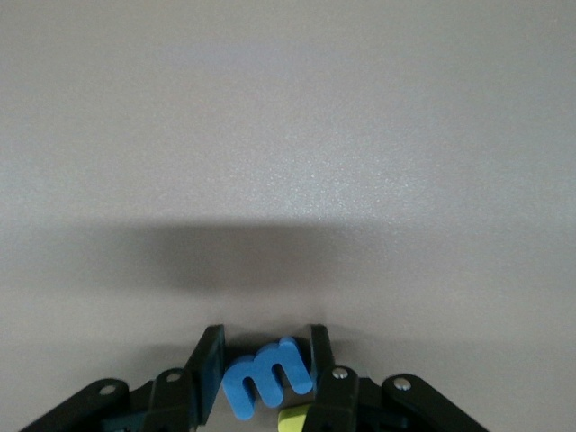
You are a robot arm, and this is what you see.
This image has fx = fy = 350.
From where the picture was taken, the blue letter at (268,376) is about 0.145 metres away.
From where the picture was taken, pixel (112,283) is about 0.154 metres away.
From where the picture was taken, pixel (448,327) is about 0.155 metres away.
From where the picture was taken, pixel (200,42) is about 0.157 metres away.
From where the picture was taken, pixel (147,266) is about 0.154 metres away.
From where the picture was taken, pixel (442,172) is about 0.156 metres away.
